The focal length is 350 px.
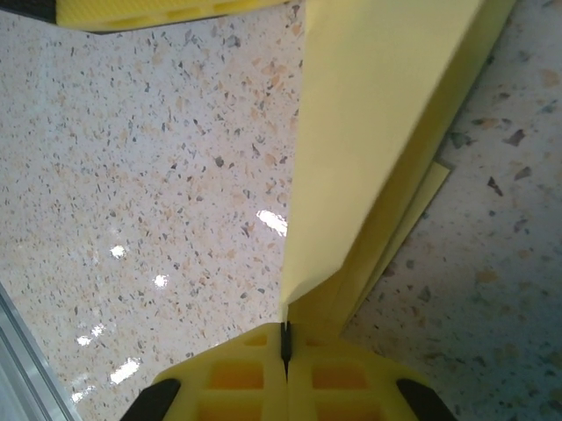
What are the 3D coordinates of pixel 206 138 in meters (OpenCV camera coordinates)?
(-0.025, -0.025, 0.115)

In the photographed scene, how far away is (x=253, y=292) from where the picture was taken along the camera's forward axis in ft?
0.367

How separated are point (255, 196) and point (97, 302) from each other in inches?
4.67

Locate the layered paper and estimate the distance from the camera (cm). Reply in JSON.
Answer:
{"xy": [378, 132], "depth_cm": 7.7}

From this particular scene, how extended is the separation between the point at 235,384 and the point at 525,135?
7.7 cm

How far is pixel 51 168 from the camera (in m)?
0.184

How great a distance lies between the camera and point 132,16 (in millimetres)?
66

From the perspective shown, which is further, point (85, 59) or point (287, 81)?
point (85, 59)

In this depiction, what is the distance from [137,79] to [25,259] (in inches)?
6.38

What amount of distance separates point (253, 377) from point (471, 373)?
5.0 cm

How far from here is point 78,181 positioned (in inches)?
6.61

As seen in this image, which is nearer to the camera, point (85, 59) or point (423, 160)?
point (423, 160)

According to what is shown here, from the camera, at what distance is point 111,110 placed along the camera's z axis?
14.5 cm

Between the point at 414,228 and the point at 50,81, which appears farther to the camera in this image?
the point at 50,81

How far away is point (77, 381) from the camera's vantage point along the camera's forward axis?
198 mm

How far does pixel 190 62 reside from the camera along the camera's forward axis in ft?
0.377

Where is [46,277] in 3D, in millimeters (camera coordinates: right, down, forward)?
(-141, 38, 204)

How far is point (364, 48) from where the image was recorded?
7.6cm
